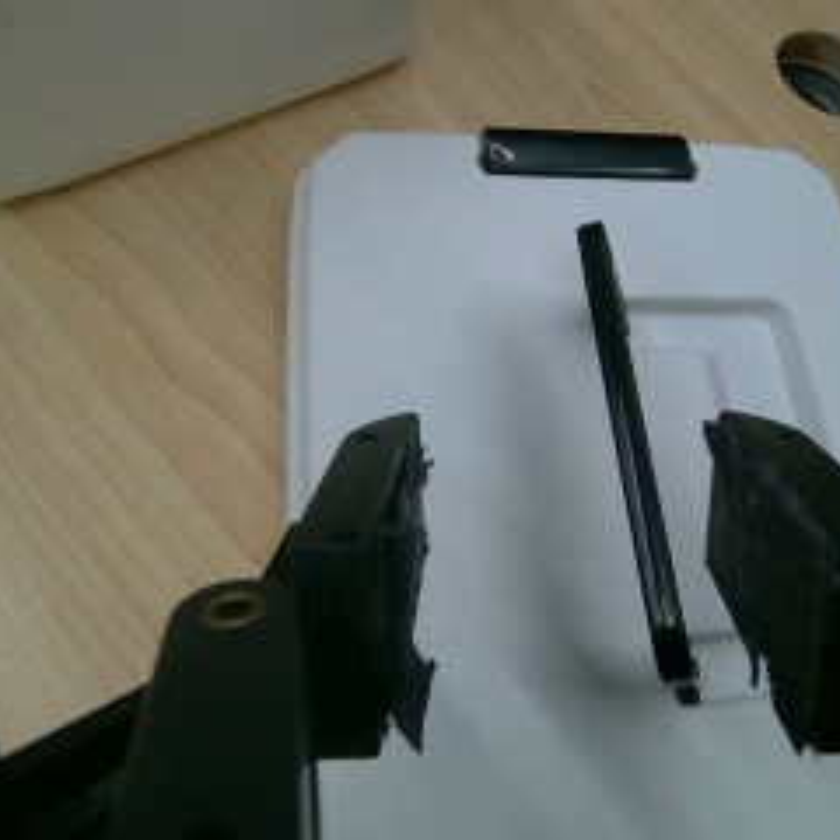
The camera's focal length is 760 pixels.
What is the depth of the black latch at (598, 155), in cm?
25.0
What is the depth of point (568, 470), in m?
0.194
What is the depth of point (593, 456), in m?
0.197
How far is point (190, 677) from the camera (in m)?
0.061
